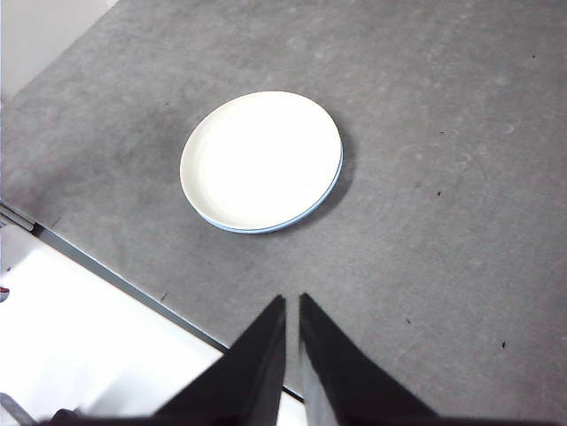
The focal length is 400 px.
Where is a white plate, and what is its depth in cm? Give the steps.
Location: (262, 159)
Endpoints: (187, 199), (335, 125)
Apparent span = √((335 - 187)² + (199 - 125)²) = 165 px
True span ≈ 19.9 cm
Distance = focal length · true span / apparent span = 400 · 19.9 / 165 = 48.2 cm
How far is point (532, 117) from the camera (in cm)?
46.3
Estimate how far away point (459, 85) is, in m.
0.512
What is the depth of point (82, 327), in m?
0.459
